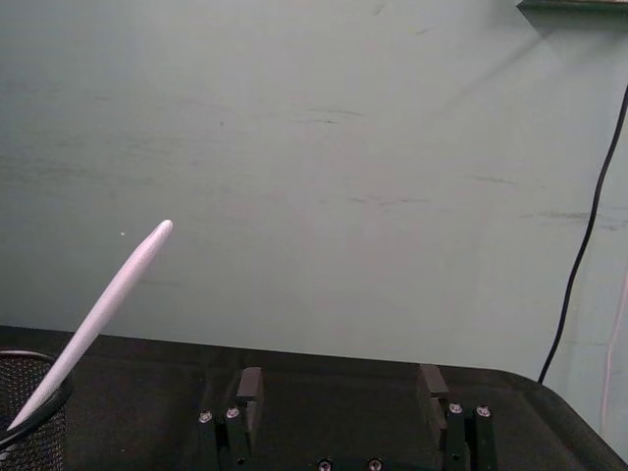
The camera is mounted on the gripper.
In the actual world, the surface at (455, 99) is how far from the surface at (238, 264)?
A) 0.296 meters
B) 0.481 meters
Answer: B) 0.481 meters
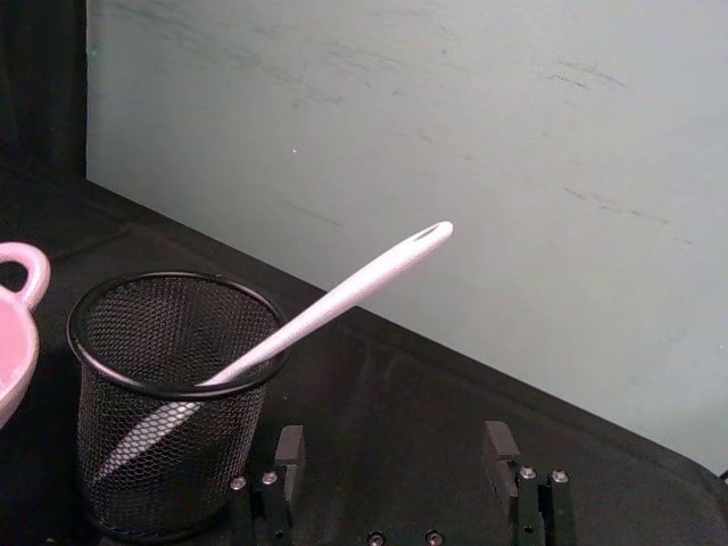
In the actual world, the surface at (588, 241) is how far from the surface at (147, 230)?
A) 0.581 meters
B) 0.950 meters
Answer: A) 0.581 meters
